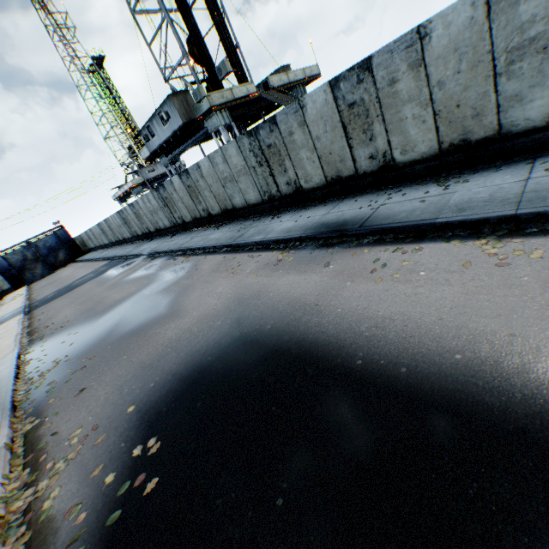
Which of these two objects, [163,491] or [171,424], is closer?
[163,491]

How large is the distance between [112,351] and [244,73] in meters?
24.4

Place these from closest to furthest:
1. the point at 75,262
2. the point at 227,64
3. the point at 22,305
the point at 227,64 < the point at 22,305 < the point at 75,262

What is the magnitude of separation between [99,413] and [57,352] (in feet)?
18.2

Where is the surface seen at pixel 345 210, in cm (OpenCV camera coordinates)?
(216, -195, 836)

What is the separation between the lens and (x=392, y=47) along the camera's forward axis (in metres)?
6.65

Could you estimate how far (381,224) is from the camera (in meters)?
6.36

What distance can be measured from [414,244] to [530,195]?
1976 millimetres

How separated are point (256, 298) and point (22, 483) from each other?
15.6 feet

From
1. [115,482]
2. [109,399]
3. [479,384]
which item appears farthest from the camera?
[109,399]

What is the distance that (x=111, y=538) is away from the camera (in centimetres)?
286

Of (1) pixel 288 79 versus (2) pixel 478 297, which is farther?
(1) pixel 288 79

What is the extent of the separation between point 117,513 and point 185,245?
12698mm

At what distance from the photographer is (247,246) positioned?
10.2 meters

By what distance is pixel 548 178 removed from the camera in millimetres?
4977

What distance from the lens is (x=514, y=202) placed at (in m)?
4.77

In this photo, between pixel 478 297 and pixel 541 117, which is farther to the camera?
pixel 541 117

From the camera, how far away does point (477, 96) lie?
6188 millimetres

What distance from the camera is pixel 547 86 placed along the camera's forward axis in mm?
5461

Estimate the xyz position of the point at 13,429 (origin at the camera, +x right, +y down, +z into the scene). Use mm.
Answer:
(-5271, 3124, 5539)

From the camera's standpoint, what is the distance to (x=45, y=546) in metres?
3.09

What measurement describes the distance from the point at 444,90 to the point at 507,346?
21.2 ft

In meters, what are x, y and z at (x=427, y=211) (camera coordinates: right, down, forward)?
(3.30, -1.36, 5.91)
